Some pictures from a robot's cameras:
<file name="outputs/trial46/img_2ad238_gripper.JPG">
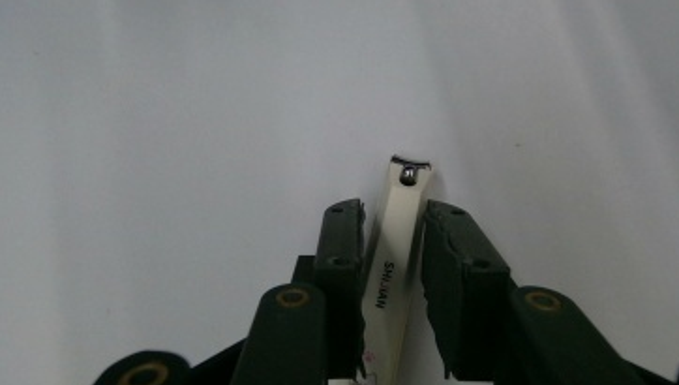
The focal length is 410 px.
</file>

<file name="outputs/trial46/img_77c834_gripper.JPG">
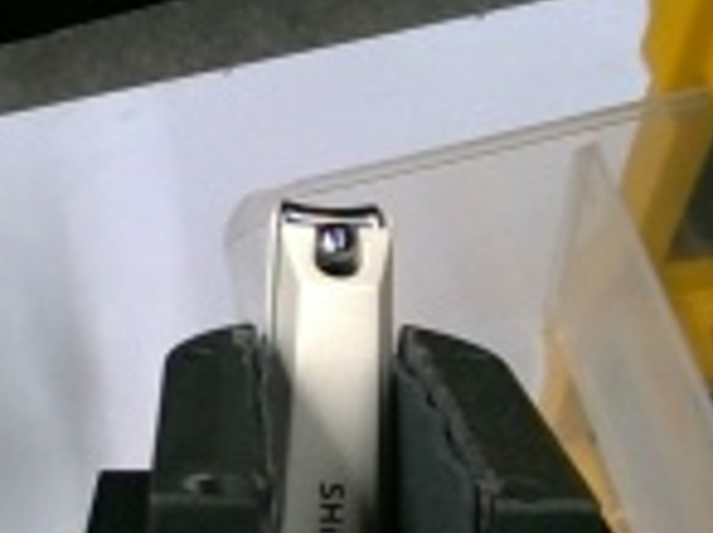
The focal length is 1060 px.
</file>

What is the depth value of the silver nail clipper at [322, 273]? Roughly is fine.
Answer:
9cm
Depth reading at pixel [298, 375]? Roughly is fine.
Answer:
9cm
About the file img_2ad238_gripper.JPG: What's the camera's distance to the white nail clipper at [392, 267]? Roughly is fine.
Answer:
9cm
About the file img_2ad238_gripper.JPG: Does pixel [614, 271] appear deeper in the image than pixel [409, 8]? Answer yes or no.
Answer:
No
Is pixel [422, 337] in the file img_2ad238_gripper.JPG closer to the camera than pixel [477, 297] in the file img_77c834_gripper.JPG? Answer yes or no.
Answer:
Yes
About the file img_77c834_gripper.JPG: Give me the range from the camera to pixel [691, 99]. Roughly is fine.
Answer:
23cm
